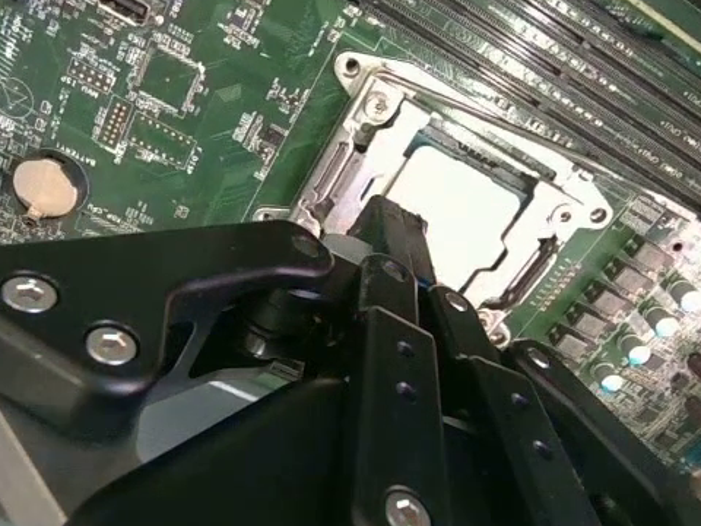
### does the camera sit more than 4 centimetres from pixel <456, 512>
yep

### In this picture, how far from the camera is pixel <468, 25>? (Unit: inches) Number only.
6

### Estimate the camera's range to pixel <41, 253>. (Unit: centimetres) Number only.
8

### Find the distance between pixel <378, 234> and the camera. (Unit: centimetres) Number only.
15

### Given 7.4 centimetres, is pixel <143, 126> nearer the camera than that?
nope

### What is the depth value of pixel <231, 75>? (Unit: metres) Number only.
0.17

